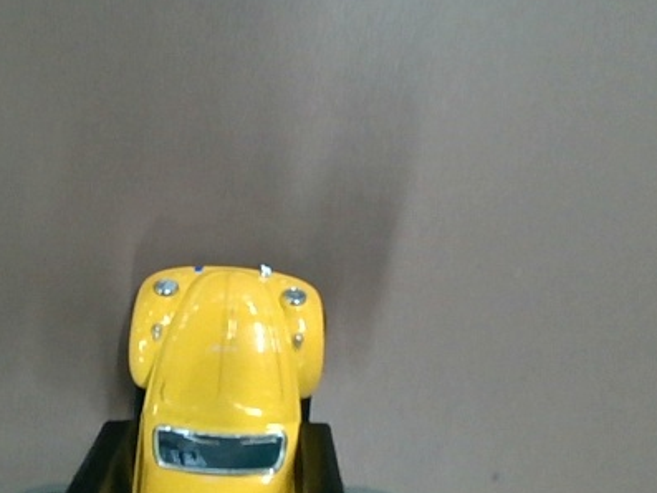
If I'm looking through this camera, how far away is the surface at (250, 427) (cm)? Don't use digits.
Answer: fourteen centimetres
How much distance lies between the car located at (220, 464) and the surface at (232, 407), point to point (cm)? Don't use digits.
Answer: one centimetre
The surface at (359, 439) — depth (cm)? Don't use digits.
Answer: eighteen centimetres
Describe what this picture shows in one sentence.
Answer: A glossy yellow toy car with rounded fenders sits at the bottom of the view, between two dark gripper fingers, over a plain grey surface.
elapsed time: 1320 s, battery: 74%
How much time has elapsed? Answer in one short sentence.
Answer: The elapsed time is 1320 s.
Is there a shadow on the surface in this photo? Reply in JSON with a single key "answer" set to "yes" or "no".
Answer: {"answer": "yes"}
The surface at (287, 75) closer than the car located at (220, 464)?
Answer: no
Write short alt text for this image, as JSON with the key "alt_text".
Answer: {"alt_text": "A shiny yellow toy car seen from above against a plain grey surface"}
